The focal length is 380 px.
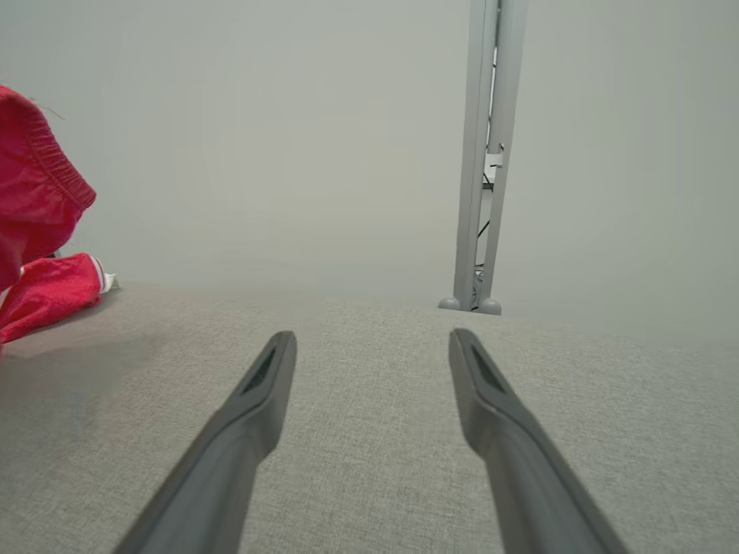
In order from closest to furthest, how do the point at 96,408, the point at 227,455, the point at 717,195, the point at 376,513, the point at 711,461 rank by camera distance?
the point at 227,455 → the point at 376,513 → the point at 711,461 → the point at 96,408 → the point at 717,195

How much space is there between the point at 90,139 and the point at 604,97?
0.936 m

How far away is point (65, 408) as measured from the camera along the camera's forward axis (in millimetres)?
262

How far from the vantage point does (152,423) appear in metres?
0.246

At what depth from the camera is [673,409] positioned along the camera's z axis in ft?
0.813

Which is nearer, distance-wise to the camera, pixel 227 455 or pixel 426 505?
pixel 227 455

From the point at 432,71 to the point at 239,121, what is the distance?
34.0cm

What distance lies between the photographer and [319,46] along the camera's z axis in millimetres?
605

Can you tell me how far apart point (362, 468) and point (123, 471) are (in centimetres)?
14.1

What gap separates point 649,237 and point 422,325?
439mm

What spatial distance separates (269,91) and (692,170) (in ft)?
2.129

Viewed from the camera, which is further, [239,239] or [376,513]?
[239,239]

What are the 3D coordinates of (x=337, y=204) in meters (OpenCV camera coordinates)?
(-0.058, -0.130, 0.695)

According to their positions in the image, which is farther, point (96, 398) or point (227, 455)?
point (96, 398)

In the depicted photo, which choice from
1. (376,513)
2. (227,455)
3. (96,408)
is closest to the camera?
(227,455)

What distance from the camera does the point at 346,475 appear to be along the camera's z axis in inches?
7.97

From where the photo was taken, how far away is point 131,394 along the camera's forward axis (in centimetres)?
27.5

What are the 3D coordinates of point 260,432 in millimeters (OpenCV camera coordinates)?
(-23, 32, 76)

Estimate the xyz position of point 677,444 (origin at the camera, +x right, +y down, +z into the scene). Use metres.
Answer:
(0.189, 0.102, 0.219)

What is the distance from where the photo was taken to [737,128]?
49.4 cm

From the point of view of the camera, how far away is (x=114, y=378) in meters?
0.292

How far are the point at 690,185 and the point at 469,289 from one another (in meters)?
0.350

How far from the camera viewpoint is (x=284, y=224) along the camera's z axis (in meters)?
0.740
